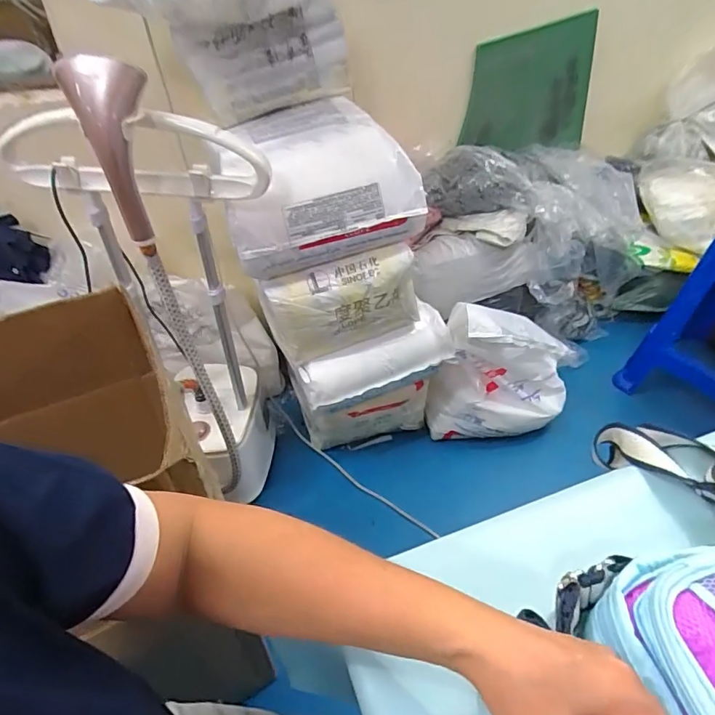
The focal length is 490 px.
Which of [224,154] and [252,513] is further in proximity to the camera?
[224,154]

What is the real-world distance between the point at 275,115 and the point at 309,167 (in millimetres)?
150

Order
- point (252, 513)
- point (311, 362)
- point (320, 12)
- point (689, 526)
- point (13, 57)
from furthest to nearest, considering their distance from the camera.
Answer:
point (13, 57), point (311, 362), point (320, 12), point (689, 526), point (252, 513)

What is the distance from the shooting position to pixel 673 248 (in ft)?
5.025

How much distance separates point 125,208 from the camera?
2.427ft

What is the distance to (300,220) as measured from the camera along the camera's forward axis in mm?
879

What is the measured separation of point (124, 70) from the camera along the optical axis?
0.655m

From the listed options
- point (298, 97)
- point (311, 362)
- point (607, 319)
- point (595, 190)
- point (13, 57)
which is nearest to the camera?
point (298, 97)

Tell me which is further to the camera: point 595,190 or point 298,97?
point 595,190

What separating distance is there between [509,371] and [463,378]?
0.119m

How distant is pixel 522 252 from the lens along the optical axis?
51.20 inches

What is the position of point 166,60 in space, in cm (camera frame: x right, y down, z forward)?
(-36.1, -56.1, 92.2)

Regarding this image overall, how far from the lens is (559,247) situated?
1.361m

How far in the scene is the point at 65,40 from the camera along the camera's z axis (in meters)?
1.006

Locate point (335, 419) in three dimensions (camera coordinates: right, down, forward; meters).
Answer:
(-0.055, 0.154, 1.205)

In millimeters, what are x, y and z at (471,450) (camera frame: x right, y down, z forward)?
(310, 253, 1322)

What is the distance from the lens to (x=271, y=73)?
0.907 metres

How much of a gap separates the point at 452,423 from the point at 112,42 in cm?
114.1

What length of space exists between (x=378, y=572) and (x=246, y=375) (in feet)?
3.100

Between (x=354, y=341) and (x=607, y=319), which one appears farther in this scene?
(x=607, y=319)

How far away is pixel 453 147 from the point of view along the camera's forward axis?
1.257m

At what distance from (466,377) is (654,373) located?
57.6 cm

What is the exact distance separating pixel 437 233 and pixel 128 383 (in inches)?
32.89
